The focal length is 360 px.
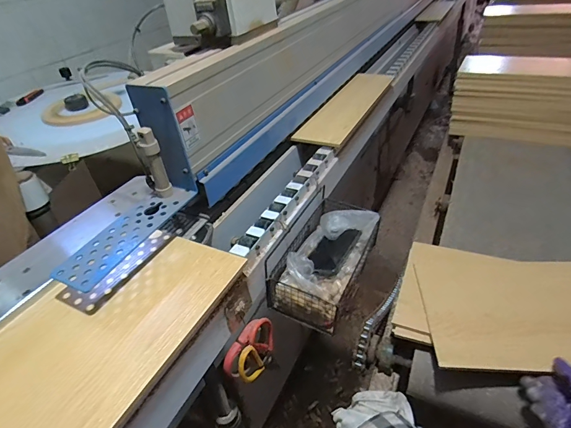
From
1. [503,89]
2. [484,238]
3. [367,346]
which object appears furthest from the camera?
[503,89]

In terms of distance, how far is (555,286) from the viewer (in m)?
0.691

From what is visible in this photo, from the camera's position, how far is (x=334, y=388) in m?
1.300

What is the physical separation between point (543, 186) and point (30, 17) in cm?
243.1

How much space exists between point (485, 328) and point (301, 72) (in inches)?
27.20

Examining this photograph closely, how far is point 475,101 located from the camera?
124.3 centimetres

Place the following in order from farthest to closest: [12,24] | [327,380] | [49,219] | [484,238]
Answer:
1. [12,24]
2. [327,380]
3. [49,219]
4. [484,238]

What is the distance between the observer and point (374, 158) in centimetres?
167.0

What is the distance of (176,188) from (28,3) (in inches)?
78.16

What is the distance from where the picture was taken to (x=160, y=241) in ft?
1.949

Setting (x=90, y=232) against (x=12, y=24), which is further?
(x=12, y=24)

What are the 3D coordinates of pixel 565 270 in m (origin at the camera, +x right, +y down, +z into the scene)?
(0.558, 0.113, 0.711)

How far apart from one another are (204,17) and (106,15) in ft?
6.612

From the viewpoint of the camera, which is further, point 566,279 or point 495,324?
point 566,279

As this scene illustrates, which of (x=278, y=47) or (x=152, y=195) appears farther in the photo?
(x=278, y=47)

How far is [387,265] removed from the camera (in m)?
1.789

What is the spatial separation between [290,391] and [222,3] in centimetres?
124.5

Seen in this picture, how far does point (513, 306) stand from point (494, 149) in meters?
0.669

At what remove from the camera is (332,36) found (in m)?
1.209

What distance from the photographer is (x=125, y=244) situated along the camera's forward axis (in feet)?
1.673

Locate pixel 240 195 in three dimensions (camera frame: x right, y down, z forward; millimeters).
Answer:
(-90, -38, 714)

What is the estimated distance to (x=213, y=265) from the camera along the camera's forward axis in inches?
20.82

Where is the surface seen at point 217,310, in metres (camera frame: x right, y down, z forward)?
(-0.099, 0.140, 0.517)
